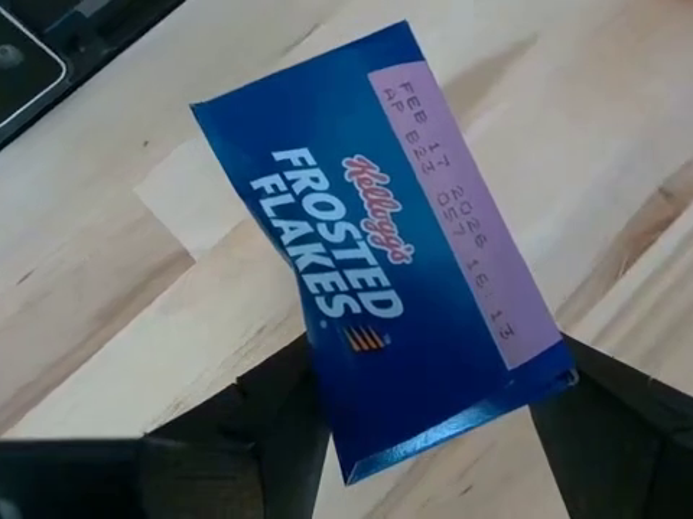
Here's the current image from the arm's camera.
<question>Depth to the spot at (x=399, y=130), please. Measure in centimeters. Digits only.</question>
<answer>7.8</answer>
<question>From the camera, how far is the spot at (x=337, y=443), in centimeters? Digits only.</question>
<answer>7.6</answer>
<question>For this photo, is the spot at (x=500, y=352) or the spot at (x=449, y=74) closer to the camera?</question>
<answer>spot at (x=500, y=352)</answer>
